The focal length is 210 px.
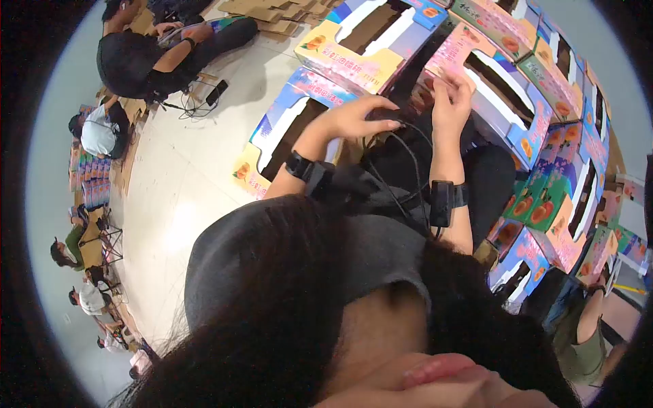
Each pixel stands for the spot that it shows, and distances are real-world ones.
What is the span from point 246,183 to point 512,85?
81.2cm

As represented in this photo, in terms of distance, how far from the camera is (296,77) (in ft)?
1.67

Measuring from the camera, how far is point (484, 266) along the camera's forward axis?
1.408 feet

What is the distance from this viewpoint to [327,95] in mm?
511

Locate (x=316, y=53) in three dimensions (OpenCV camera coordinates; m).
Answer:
(-0.064, -0.361, 0.412)

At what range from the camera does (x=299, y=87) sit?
0.51 meters

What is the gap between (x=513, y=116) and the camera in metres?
0.38

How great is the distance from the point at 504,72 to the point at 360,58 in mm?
403

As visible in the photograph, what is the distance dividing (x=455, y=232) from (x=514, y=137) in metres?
0.34

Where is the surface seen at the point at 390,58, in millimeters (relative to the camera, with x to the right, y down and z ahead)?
(112, -338, 396)

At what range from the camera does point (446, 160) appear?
291 mm

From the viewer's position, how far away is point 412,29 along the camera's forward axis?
379 millimetres

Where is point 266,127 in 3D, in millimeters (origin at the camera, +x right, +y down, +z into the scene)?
(-222, -213, 545)

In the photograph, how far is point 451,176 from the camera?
29.7cm

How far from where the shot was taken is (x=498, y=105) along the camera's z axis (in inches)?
14.75
